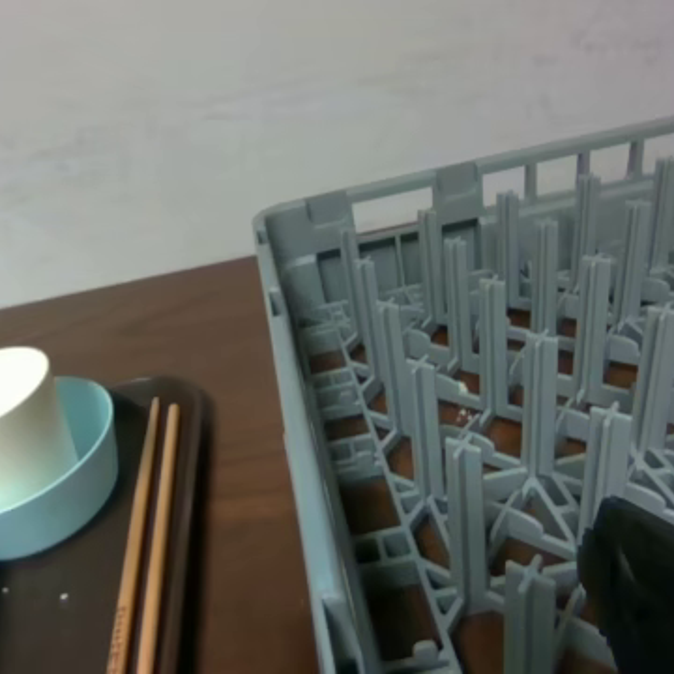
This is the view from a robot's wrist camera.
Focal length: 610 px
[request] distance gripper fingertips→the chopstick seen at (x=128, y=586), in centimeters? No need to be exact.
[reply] 23 centimeters.
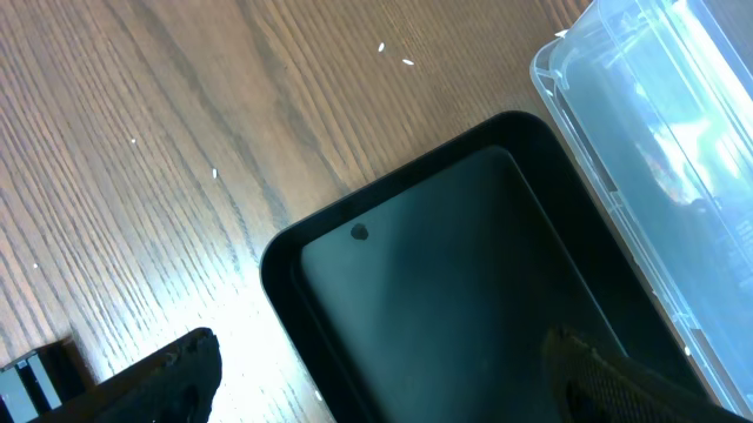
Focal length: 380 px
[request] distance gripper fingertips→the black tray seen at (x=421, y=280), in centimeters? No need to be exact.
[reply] 16 centimeters.
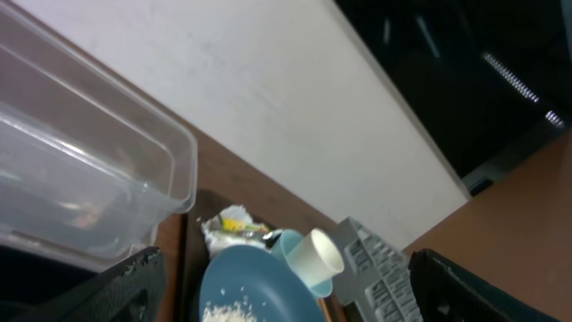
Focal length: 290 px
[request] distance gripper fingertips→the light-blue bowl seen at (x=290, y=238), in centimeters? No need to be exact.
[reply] 40 centimeters.
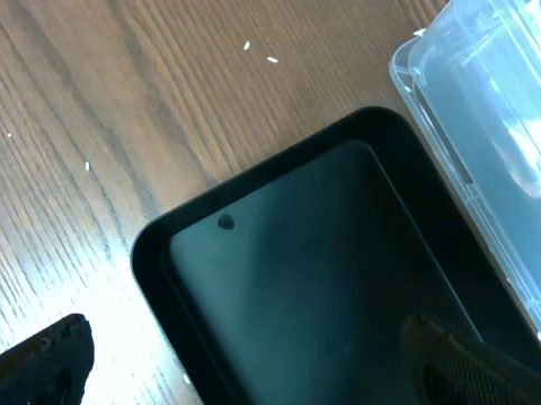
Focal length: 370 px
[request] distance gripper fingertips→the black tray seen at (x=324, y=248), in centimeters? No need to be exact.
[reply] 17 centimeters.
